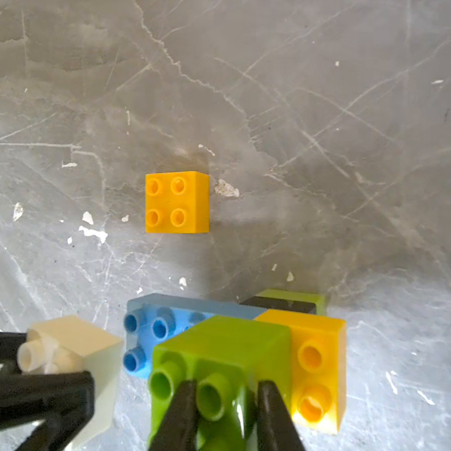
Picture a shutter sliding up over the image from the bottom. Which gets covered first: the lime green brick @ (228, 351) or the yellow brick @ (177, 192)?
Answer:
the lime green brick
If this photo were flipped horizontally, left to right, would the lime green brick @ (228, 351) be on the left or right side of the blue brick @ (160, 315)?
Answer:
left
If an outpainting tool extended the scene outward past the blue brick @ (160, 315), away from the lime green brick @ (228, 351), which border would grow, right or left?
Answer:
left
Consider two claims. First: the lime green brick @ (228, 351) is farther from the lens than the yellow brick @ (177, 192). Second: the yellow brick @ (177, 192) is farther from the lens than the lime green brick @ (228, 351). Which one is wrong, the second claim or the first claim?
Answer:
the first claim
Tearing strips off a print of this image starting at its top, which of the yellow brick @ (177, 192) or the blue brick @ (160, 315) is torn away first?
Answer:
the yellow brick
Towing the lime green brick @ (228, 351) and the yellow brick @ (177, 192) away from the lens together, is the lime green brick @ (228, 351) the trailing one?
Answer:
yes
